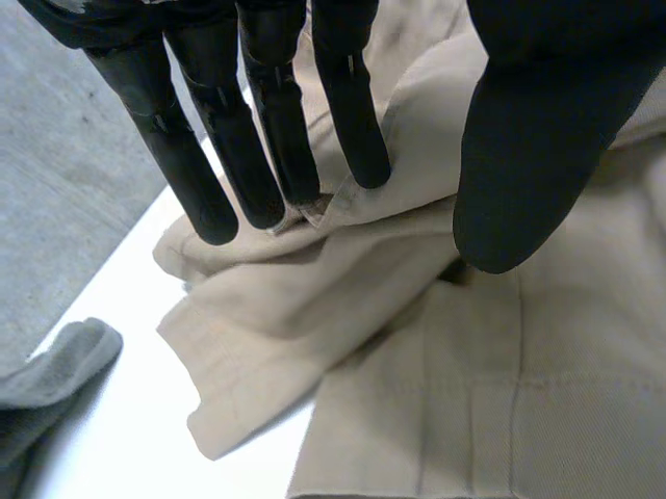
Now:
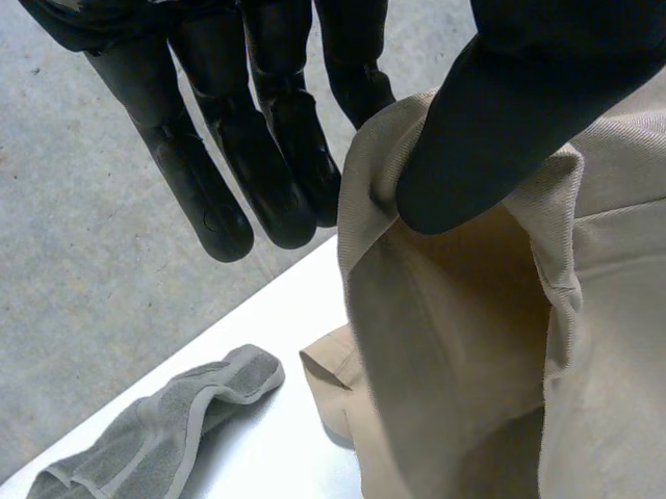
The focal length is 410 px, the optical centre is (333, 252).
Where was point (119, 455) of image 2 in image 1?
out of view
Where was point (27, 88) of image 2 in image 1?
out of view
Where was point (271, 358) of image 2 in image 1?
[96, 329]
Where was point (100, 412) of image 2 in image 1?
out of view
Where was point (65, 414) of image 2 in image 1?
out of view
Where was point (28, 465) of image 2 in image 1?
out of view
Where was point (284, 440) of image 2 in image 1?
[114, 431]
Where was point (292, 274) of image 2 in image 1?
[147, 218]
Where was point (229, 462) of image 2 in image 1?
[53, 484]
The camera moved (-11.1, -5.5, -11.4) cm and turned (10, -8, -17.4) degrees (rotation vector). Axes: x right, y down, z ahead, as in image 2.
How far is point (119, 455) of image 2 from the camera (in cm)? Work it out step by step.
In image 1: out of view, so can't triangulate
Depth ≈ 41.9 cm
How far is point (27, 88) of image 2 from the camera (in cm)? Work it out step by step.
In image 1: out of view, so can't triangulate
Depth ≈ 59.6 cm
